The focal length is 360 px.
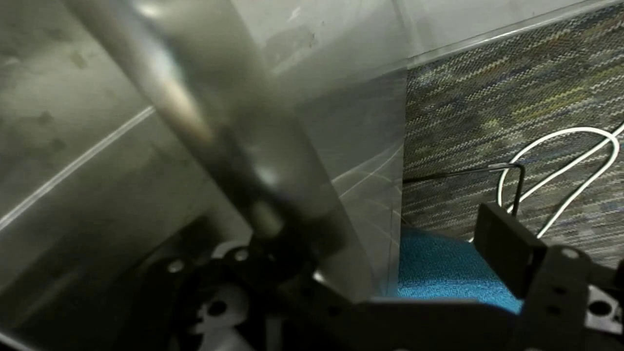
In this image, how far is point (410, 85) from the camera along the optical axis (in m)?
0.892

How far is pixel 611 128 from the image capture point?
884mm

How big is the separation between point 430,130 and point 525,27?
0.315 metres

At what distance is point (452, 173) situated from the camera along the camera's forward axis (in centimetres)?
105.9

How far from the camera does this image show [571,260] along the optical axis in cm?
11.1

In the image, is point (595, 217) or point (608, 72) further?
point (595, 217)

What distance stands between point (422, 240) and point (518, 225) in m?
0.524

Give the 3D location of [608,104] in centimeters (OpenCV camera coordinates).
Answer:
(69.6, -16.7, 84.4)

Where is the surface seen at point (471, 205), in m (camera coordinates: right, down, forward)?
(0.504, 0.095, 1.137)

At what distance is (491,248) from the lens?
14.8 cm

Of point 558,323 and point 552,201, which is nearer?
point 558,323

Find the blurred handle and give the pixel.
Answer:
[228, 121]

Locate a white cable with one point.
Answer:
(590, 180)

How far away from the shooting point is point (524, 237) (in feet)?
0.416

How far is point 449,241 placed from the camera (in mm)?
647

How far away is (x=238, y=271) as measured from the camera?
0.108m

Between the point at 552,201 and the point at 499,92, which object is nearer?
the point at 499,92

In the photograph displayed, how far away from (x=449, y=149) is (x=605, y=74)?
0.371m
